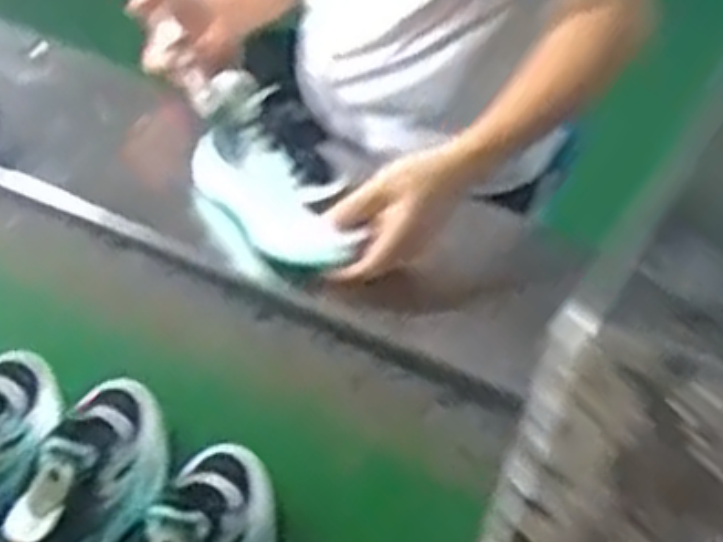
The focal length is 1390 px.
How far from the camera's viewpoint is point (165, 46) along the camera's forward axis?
1.352m

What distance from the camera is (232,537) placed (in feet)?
3.222

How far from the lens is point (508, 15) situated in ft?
4.569

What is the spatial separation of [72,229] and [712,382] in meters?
1.083

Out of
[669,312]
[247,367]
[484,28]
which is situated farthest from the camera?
[484,28]

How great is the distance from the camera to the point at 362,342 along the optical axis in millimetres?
1258

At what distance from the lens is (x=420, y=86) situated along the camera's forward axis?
144.0 centimetres

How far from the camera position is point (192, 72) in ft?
4.314

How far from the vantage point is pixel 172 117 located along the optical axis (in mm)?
1464

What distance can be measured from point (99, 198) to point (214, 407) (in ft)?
0.932

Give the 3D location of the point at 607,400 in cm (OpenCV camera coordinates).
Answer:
(5.1, 2.7, 29.3)

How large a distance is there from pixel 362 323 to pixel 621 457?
0.966 m

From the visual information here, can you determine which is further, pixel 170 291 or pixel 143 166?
pixel 143 166

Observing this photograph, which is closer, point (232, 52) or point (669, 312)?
point (669, 312)

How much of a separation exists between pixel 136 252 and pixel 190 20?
0.868 feet

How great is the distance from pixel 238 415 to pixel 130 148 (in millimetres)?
342

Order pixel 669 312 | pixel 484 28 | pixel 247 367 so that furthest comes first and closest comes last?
pixel 484 28
pixel 247 367
pixel 669 312

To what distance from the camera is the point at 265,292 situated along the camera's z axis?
4.156 feet

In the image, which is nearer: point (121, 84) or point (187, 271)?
point (187, 271)

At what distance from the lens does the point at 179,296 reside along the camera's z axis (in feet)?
4.175

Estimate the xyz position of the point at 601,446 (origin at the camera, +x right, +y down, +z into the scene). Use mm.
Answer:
(51, 37, 298)

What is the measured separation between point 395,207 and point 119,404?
0.992 ft

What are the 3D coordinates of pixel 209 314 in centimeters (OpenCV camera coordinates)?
(-14.1, 4.0, 127.1)
